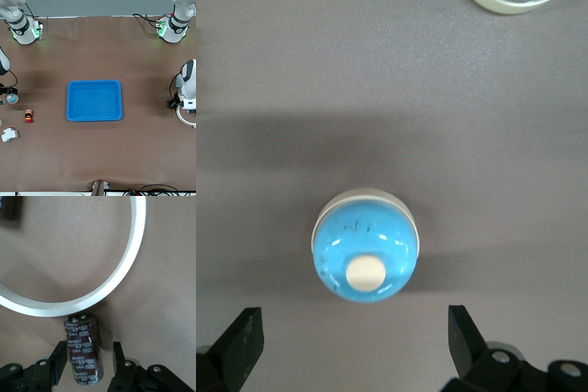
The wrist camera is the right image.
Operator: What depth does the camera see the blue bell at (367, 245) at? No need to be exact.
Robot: ~6 inches
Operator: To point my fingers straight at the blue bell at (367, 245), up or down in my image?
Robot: up
